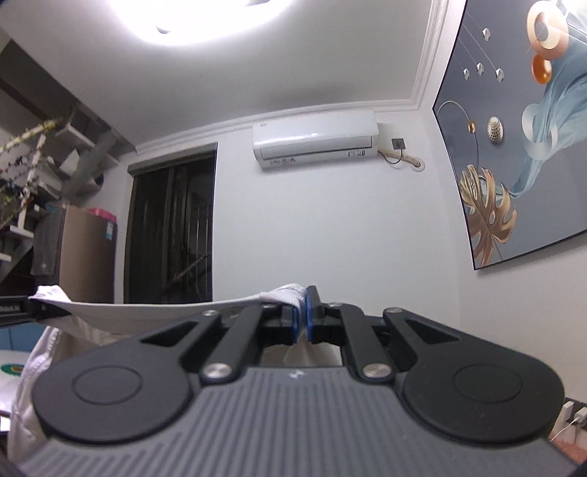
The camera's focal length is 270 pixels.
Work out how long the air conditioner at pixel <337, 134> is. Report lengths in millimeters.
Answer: The physical length of the air conditioner at pixel <337, 134> comes to roughly 804 mm.
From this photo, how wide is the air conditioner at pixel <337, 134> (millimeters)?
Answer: For the air conditioner at pixel <337, 134>, the width is 325 mm.
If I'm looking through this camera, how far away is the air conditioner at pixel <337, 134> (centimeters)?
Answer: The depth of the air conditioner at pixel <337, 134> is 163.6 cm.
